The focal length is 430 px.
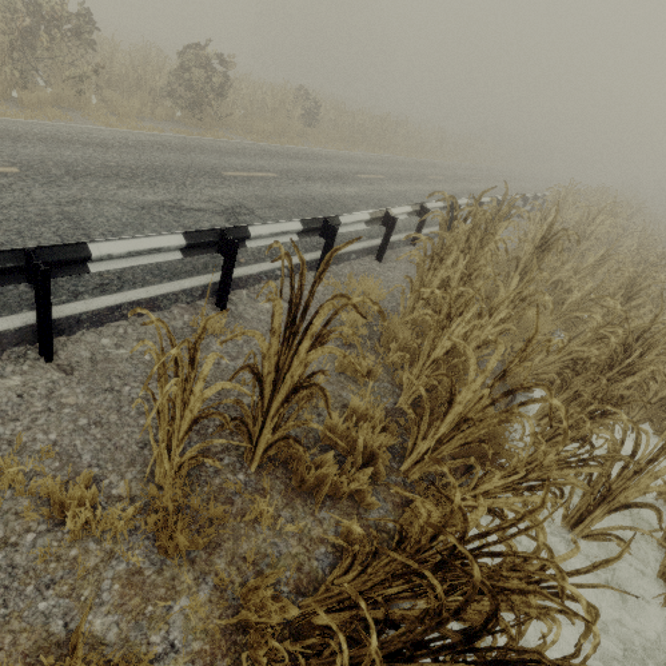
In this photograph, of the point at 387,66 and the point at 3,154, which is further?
the point at 387,66

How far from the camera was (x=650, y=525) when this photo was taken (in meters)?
5.09

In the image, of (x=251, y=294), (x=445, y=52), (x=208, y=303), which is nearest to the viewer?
(x=208, y=303)

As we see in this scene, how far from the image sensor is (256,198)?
868 centimetres

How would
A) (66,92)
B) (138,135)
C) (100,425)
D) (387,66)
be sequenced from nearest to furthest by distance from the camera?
(100,425), (138,135), (66,92), (387,66)

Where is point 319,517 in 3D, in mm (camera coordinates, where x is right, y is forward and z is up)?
(-107, 3220, -1386)

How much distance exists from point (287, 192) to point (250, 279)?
4550 millimetres

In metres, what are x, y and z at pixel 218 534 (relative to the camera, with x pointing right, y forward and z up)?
(-0.78, 2.85, -1.36)

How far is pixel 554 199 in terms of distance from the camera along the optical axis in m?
14.9

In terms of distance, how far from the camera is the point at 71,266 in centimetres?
368

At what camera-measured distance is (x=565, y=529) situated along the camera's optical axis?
14.0ft

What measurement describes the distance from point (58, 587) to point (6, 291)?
2.95 metres

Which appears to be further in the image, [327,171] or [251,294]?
[327,171]

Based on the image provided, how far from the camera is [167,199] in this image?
7101 millimetres

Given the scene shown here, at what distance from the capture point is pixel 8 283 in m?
3.27

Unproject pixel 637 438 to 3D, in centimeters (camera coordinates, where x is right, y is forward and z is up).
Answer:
(257, 374, -89)

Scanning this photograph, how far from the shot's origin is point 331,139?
2164cm

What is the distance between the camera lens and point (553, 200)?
49.1ft

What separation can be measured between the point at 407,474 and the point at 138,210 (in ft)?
17.8

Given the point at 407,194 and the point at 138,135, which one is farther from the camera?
the point at 407,194

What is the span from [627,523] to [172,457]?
201 inches

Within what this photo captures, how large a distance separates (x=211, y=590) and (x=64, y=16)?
14.2 meters
